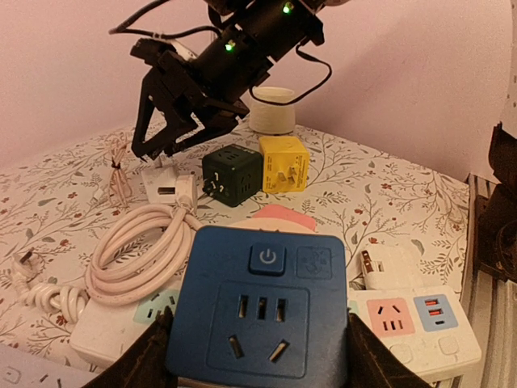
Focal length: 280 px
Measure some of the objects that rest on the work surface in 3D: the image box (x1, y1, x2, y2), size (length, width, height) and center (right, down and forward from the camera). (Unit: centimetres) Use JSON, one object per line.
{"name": "white coiled cord", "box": [11, 253, 89, 323], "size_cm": [11.4, 3.7, 3.3], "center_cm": [-19.1, 8.9, 18.1]}

